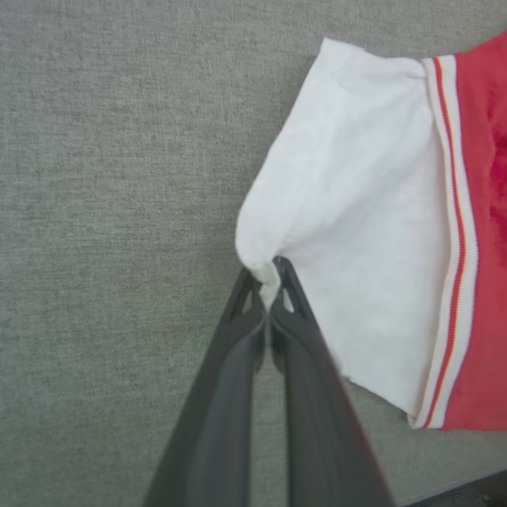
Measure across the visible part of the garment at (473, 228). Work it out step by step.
Real span ≈ 18.0 cm
Edges: (473, 50), (473, 428)
Span in pixels = 428 - 50 = 378 px
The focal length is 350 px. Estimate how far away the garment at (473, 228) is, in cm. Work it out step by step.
Distance from the camera = focal length · real span / span in pixels = 350 · 18.0 / 378 = 16.7 cm
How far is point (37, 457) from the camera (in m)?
0.113
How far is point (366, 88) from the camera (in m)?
0.143
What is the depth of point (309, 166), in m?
0.130
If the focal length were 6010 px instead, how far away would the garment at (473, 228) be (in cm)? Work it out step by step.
Distance from the camera = focal length · real span / span in pixels = 6010 · 18.0 / 378 = 286.2 cm
